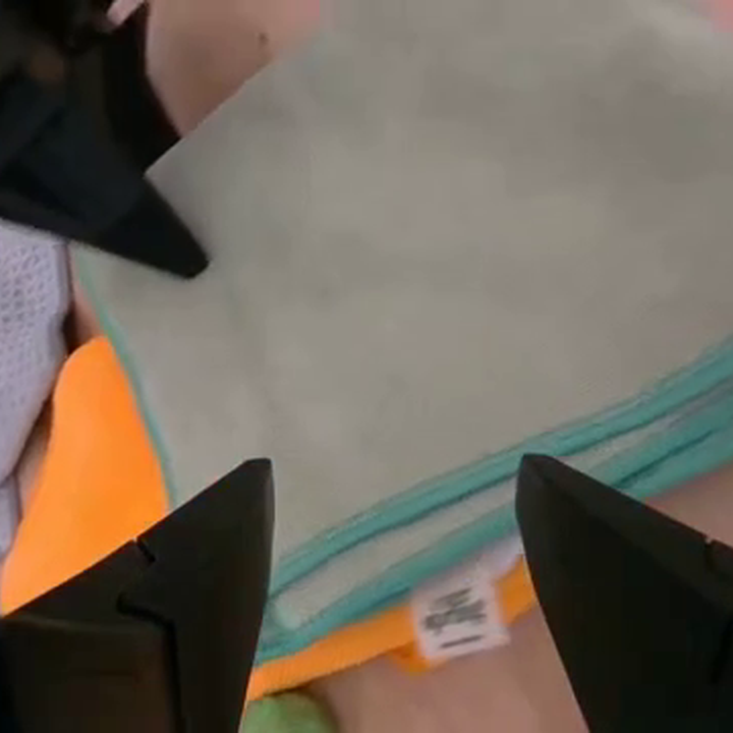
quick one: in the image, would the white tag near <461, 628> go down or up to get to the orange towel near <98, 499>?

up

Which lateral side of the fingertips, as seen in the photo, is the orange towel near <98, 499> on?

left

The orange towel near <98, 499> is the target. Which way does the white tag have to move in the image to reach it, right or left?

left

